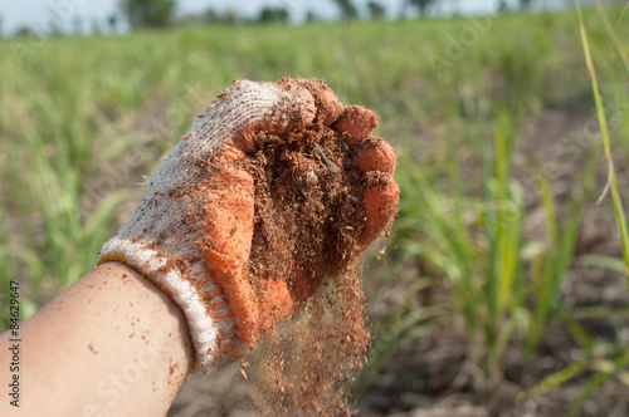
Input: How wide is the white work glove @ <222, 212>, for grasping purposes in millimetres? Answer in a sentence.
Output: The width of the white work glove @ <222, 212> is 93 millimeters.
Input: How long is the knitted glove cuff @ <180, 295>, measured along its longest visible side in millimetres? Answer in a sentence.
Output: Measured end to end, the knitted glove cuff @ <180, 295> is approximately 77 millimeters.
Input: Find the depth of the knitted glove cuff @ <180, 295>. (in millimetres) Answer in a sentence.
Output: The knitted glove cuff @ <180, 295> is at a depth of 334 millimeters.
